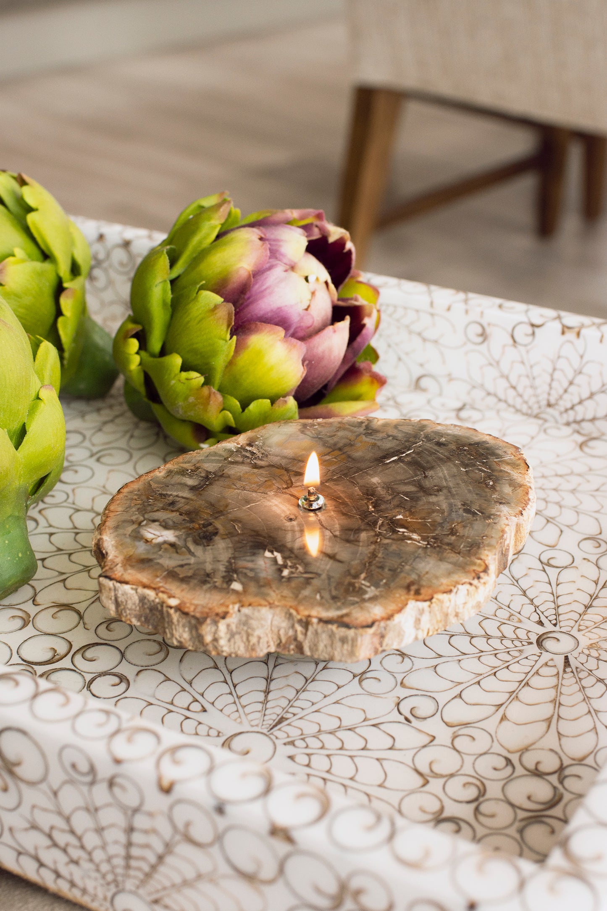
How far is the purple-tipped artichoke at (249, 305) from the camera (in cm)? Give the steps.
Opposite edges: (121, 323), (379, 323)
True span ≈ 14.1 cm
Span in the image = 379 − 121 = 258 px
Focal length ≈ 900 px
Distance from the camera = focal length × true span ÷ span in the image = 900 × 14.1 ÷ 258 = 49.2 cm
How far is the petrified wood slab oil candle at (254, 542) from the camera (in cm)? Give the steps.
Opposite edges: (93, 539), (526, 539)
True span ≈ 18.5 cm
Span in the image = 526 − 93 = 433 px
Distance from the camera = focal length × true span ÷ span in the image = 900 × 18.5 ÷ 433 = 38.5 cm
